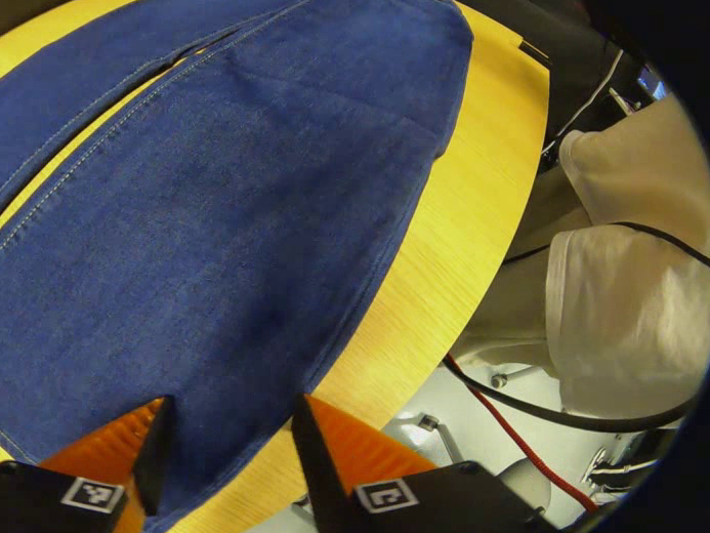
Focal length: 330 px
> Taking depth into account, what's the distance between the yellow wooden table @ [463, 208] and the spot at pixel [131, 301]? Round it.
Looks like 20 centimeters.
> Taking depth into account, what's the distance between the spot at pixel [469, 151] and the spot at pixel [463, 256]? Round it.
Looks like 9 centimeters.
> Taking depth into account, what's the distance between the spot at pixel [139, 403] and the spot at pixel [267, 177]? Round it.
Looks like 14 centimeters.
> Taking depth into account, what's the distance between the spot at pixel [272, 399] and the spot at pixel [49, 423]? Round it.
Looks like 12 centimeters.
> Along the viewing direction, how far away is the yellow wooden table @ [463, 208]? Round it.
It's roughly 20 centimeters from the lens.
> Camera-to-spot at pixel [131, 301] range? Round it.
I'd say 12 centimeters.
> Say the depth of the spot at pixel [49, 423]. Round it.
The spot at pixel [49, 423] sits about 9 centimeters away.
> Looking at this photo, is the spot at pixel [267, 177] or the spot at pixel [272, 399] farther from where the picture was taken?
The spot at pixel [267, 177] is farther.
